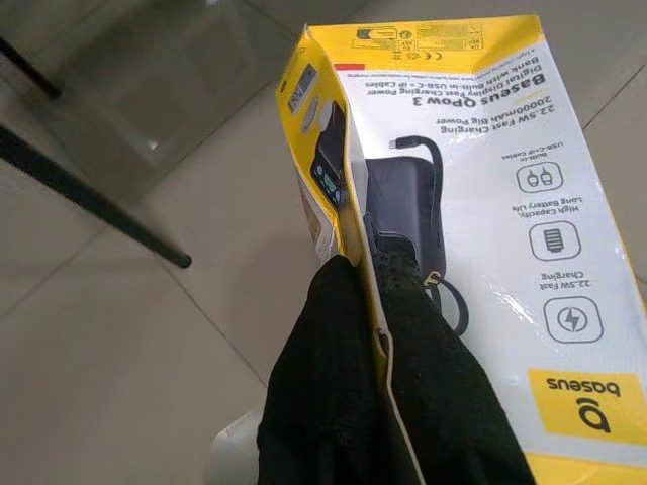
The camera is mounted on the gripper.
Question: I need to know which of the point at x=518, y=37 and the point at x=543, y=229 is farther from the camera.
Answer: The point at x=518, y=37

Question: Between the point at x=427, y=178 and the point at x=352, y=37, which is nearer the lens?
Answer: The point at x=427, y=178

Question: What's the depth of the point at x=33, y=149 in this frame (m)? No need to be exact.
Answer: Roughly 0.42m

